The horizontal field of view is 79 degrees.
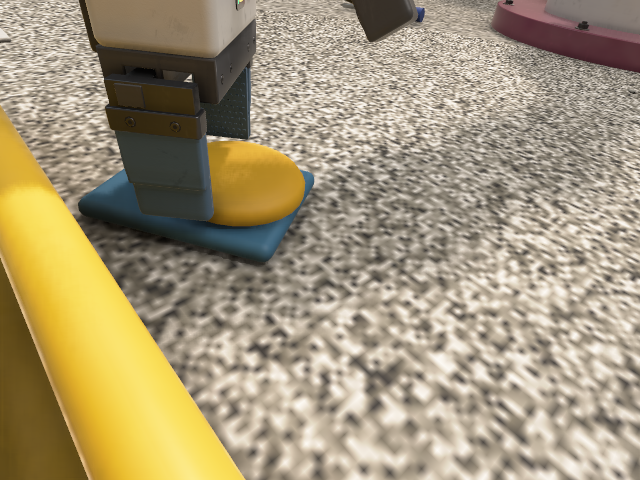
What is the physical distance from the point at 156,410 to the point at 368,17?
0.170 metres

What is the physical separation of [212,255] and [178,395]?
15.7 cm

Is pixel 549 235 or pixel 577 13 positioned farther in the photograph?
pixel 577 13

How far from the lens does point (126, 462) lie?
6.6cm

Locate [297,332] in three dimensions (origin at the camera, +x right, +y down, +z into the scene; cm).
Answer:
(-1.1, 4.6, 19.3)

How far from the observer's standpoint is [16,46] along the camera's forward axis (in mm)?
497

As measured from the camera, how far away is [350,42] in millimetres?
678

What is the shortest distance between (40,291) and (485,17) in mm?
1233

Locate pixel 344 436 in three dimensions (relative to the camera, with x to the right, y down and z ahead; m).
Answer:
(0.010, 0.079, 0.156)

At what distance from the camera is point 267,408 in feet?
0.531

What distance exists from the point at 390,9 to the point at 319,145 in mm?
193

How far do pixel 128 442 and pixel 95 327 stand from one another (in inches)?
1.11

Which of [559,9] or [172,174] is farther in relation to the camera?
[559,9]

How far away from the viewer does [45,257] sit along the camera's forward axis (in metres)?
0.100

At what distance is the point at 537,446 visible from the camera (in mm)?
160

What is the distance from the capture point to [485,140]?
39.9 centimetres

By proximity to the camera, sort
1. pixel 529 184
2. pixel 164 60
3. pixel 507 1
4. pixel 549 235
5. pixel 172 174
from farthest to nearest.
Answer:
pixel 507 1, pixel 529 184, pixel 549 235, pixel 172 174, pixel 164 60

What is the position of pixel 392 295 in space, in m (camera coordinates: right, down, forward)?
(0.041, 0.031, 0.218)

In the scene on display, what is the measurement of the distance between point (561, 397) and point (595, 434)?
0.018 m

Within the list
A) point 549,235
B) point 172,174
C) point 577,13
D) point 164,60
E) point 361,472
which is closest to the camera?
point 361,472

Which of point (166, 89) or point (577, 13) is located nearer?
point (166, 89)

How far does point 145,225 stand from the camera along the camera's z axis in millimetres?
232

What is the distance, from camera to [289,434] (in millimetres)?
154
